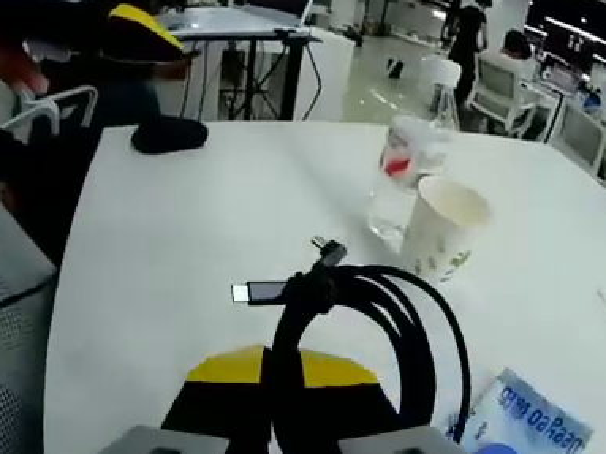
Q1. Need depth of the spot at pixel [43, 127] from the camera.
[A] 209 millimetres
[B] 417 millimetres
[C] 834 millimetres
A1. C

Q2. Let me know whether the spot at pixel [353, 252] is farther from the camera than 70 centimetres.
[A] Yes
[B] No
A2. B

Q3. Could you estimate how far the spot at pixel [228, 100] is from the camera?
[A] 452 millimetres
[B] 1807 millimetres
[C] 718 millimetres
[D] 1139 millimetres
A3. B

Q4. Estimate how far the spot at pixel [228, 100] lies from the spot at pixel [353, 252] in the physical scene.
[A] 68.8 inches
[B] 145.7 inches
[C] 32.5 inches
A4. A

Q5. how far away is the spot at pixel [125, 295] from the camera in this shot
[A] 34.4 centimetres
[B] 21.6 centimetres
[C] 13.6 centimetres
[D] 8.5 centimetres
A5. B

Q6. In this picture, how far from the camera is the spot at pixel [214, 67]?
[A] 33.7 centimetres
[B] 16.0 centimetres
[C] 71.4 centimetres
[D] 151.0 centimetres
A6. D

